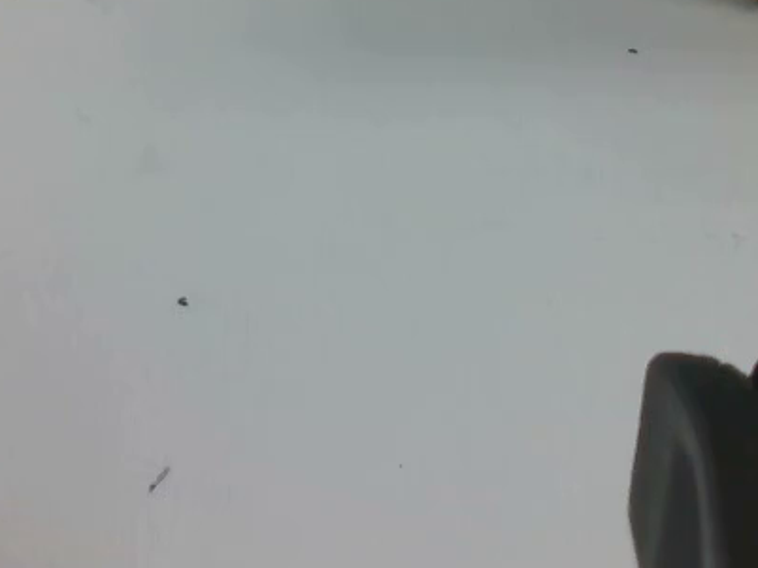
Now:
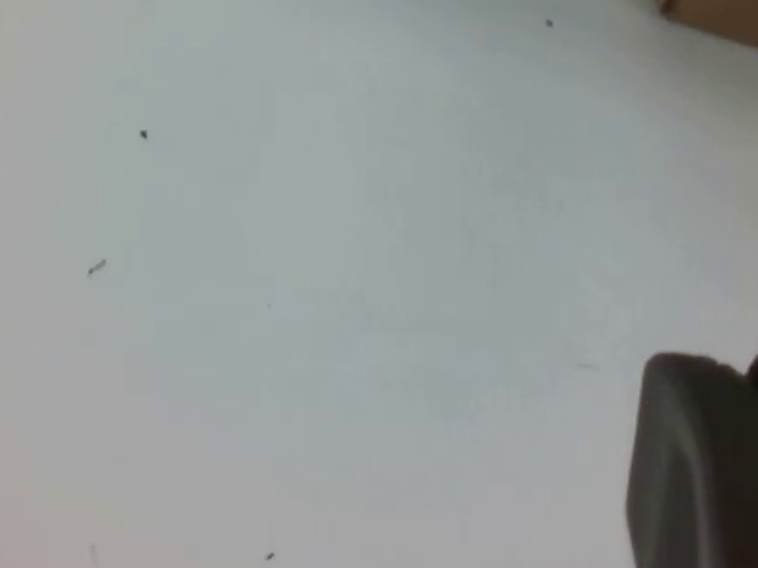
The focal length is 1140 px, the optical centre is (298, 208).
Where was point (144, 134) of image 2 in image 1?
[182, 302]
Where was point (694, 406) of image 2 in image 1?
on the gripper
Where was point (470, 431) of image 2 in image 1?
hidden
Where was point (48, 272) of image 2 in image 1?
[97, 503]
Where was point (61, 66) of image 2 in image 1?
[64, 254]
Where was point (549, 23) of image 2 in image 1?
[632, 48]
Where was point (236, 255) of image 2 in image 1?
[339, 411]
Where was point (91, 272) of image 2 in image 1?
[154, 487]
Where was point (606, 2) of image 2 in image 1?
[688, 10]
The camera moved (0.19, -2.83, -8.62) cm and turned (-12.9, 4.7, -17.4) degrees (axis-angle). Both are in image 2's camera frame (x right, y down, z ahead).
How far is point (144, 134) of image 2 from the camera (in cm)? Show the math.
In image 1: (182, 302)
Lens distortion: small
With the camera's turn undone = (182, 302) rotated by (12.9, -4.7, 17.4) degrees = (102, -7)
Shift in y = -7 - 134 = -141 px
Pixels from centre = -7 - 208 = -215 px
Depth = (focal length * move down - pixels from centre * move ahead) / shift = (1140 * (-2.83) - (-215) * (-8.62)) / (-141) = (-3226.2 - 1853.3) / (-141) = -5079.5 / (-141) = 36.0 cm
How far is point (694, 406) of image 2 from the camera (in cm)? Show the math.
In image 1: it moves with the camera, so can't triangulate
Estimated depth ≈ 9.8 cm
